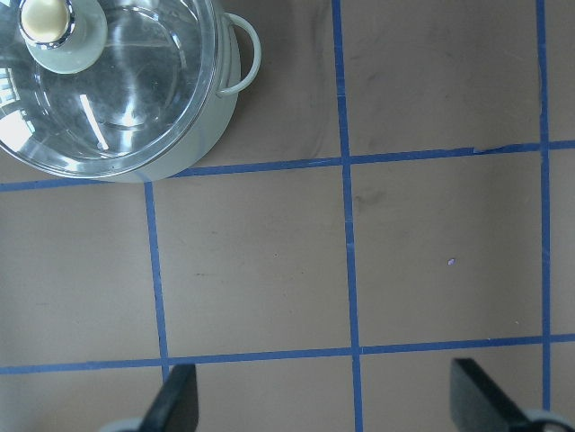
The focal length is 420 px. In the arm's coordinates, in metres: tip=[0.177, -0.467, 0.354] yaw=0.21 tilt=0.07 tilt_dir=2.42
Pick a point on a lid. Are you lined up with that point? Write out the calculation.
Lid: pixel (94, 110)
Where the gripper would land: (311, 251)
Offset right in the picture ≈ -0.224 m
Offset up in the picture ≈ 0.161 m
Picture right, in the arm's axes = (cos(yaw), sin(yaw)) = (cos(0.21), sin(0.21)) = (0.978, 0.208)
Picture up, in the arm's axes = (-sin(yaw), cos(yaw)) = (-0.208, 0.978)
Move = offset right × picture right + offset up × picture up = -0.224 × (0.978, 0.208) + 0.161 × (-0.208, 0.978) = (-0.253, 0.111) m
Target = tip + move = (0.177, -0.467) + (-0.253, 0.111) = (-0.076, -0.356) m
Distance to move = √((-0.253)² + 0.111²) = 0.276 m
Lined up (within 0.02 m)? 0.276 ≥ 0.02, so no
